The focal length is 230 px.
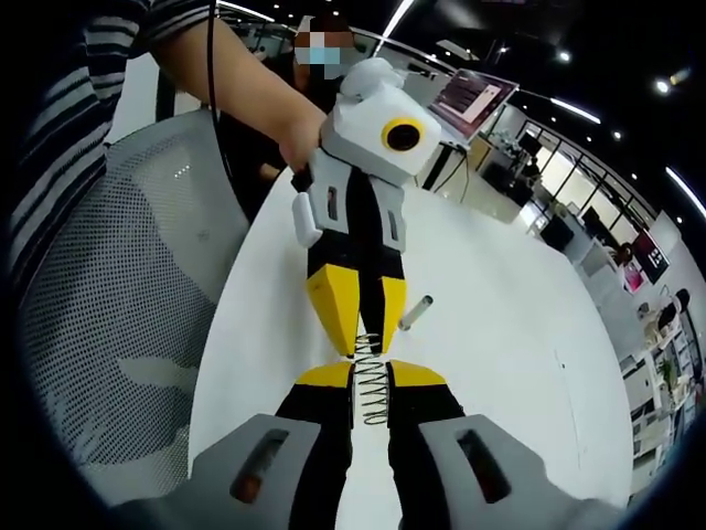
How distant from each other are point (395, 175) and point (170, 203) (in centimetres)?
21.3

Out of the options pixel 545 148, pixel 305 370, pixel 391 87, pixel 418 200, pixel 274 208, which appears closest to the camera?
pixel 391 87

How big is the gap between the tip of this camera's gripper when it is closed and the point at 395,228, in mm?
99

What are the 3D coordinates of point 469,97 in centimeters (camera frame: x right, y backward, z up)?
(33.0, -53.2, 50.8)

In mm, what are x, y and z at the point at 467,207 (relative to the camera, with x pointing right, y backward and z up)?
(309, -628, 165)

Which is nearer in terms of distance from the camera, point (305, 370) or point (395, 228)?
point (395, 228)

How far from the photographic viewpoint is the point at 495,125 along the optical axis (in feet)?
14.172

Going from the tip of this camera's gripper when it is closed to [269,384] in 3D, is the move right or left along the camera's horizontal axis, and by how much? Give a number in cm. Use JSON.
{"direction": "left", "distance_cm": 8.7}

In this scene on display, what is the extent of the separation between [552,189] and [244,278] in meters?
6.182

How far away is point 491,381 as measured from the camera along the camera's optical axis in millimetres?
251

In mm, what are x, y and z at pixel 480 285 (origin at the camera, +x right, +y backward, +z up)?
(216, -387, -40)

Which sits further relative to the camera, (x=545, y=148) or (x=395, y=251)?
(x=545, y=148)

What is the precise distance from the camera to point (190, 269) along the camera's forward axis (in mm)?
202

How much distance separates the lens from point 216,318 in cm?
20.1

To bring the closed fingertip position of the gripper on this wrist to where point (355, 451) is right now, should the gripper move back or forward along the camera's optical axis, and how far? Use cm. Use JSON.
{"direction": "forward", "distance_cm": 3.3}

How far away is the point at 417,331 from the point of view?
27.4cm

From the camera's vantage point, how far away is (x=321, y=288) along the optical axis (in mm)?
124

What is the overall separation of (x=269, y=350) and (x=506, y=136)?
6054 millimetres

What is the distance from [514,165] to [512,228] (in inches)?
191.70

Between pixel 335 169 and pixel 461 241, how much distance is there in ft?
1.303

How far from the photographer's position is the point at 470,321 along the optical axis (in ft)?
1.034

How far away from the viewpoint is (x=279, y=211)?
1.135 feet

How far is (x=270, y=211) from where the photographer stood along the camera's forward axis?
1.112 ft

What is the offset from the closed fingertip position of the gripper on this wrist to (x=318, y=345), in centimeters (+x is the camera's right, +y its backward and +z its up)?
(-4.8, -9.8, -2.1)

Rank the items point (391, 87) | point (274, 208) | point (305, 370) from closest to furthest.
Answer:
1. point (391, 87)
2. point (305, 370)
3. point (274, 208)

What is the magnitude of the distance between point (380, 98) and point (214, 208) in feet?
0.715

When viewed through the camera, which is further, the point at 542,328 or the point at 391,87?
the point at 542,328
